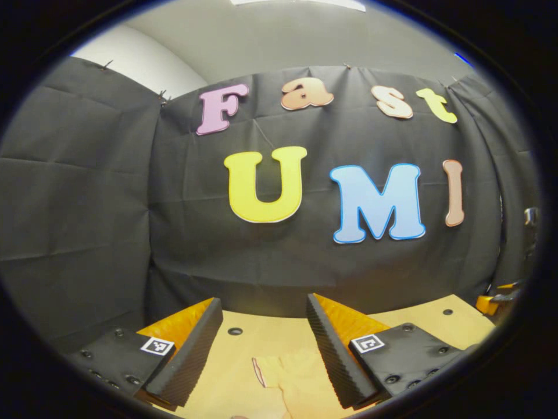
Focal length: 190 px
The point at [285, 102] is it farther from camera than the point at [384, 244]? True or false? true
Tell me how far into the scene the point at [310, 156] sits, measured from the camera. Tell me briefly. The point at [310, 156] appears at a camera distance of 0.625 metres.
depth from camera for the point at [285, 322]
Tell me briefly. The depth of the point at [285, 322] is 0.605 metres.
